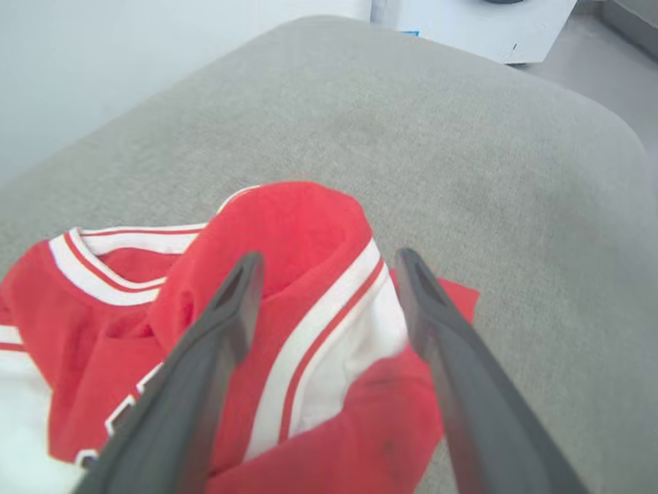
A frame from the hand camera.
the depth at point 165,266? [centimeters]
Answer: 20.6
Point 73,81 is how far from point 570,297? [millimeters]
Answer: 593
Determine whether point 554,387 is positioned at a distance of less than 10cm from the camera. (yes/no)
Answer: No.
